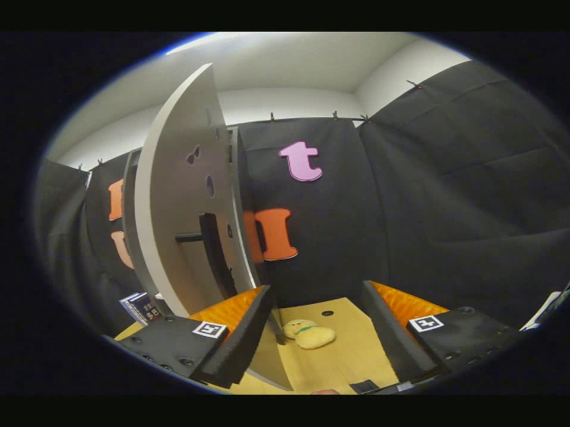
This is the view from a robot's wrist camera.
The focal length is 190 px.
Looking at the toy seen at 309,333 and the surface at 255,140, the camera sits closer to the toy seen at 309,333.
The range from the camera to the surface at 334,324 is 0.66m.
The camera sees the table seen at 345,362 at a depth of 0.41m.
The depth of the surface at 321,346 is 0.52m.
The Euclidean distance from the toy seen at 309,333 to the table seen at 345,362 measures 0.19m.
